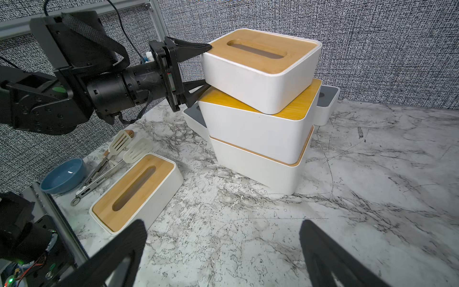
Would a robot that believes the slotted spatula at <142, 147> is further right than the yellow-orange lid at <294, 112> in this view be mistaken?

Yes

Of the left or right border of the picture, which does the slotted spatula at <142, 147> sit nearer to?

Left

